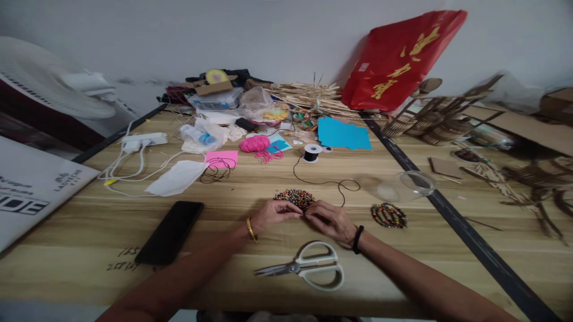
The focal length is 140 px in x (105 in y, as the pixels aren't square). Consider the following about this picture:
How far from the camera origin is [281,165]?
48.8 centimetres

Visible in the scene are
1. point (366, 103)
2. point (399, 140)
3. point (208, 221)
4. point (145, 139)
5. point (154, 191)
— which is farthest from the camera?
point (366, 103)

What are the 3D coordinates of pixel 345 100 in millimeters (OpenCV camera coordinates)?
(366, -471, 785)

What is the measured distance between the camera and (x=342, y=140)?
1.971 ft

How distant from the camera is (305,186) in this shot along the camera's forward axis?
42.4 cm

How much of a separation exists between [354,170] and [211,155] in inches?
20.27

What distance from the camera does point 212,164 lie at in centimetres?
48.9

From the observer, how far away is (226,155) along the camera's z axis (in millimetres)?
523

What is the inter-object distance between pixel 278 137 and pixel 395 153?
0.476 m

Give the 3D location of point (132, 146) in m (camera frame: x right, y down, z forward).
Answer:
(-0.550, -0.087, 0.514)

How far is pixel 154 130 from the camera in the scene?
0.645 meters

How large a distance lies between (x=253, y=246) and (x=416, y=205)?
45.0cm

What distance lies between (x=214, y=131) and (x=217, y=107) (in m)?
0.214

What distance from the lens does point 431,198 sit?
0.404 meters

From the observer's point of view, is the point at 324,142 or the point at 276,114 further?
the point at 276,114

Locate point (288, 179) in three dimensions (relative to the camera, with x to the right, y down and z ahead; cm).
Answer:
(2.3, 6.7, 44.5)

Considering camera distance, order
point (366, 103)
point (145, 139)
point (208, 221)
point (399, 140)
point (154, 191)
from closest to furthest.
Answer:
point (208, 221)
point (154, 191)
point (145, 139)
point (399, 140)
point (366, 103)

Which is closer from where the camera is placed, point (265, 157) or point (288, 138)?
point (265, 157)

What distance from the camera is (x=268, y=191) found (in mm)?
411

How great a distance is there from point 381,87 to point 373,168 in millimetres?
601

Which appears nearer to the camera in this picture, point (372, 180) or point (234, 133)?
point (372, 180)

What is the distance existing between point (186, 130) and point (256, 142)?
29.9cm

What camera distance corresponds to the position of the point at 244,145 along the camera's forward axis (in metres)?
0.506
